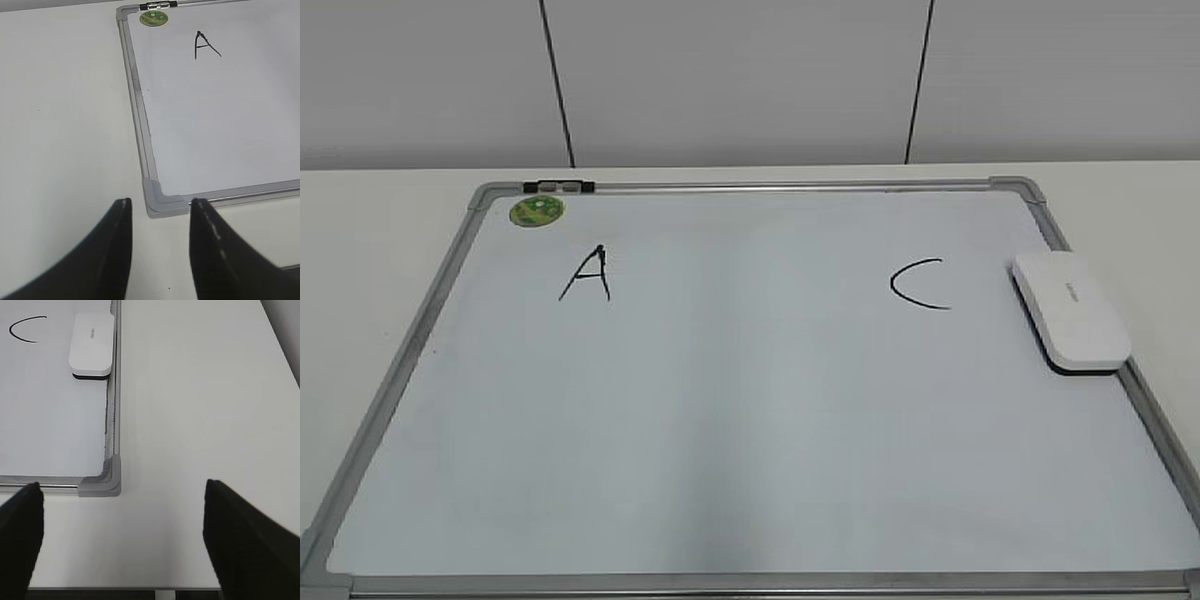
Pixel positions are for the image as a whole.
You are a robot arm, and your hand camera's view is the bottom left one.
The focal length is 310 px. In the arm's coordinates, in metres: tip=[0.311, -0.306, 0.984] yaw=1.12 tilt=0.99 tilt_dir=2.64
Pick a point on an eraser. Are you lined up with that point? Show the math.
Eraser: pixel (91, 343)
Going straight down, the gripper lands at: (106, 581)
Gap right in the image ≈ -0.025 m
Gap up in the image ≈ 0.319 m
Image right, in the arm's axes = (cos(yaw), sin(yaw)) = (cos(1.12), sin(1.12)) = (0.436, 0.900)
Image up, in the arm's axes = (-sin(yaw), cos(yaw)) = (-0.900, 0.436)
Move = gap right × image right + gap up × image up = -0.025 × (0.436, 0.900) + 0.319 × (-0.900, 0.436) = (-0.298, 0.117) m
Goal = tip + move = (0.311, -0.306) + (-0.298, 0.117) = (0.013, -0.189) m
Length of the move = √((-0.298)² + 0.117²) = 0.320 m
Lined up (within 0.02 m)? 0.320 ≥ 0.02, so no
